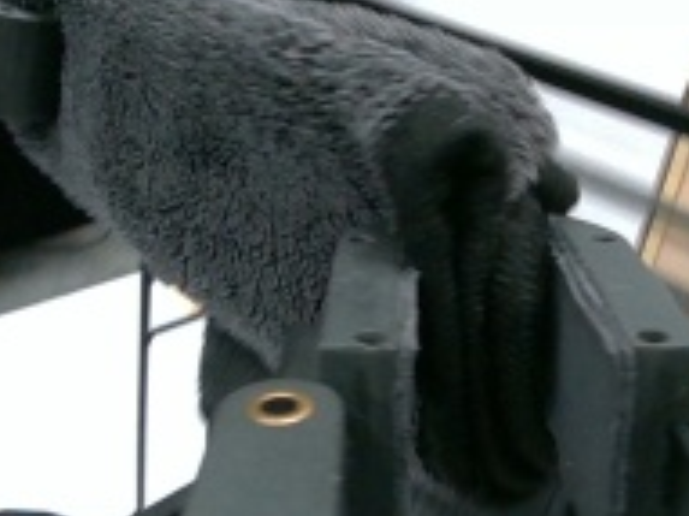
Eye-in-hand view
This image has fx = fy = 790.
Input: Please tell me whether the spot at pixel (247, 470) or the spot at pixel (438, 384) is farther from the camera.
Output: spot at pixel (438, 384)
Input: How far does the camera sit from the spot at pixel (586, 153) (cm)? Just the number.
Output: 144.4
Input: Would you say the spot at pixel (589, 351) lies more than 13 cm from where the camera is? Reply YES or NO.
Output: NO.
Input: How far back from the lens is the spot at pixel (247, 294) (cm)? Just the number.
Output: 14.0
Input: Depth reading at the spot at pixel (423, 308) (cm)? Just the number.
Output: 9.7
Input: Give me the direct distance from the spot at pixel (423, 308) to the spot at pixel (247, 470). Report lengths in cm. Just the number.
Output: 4.0
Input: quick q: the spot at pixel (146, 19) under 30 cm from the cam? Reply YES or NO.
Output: YES.
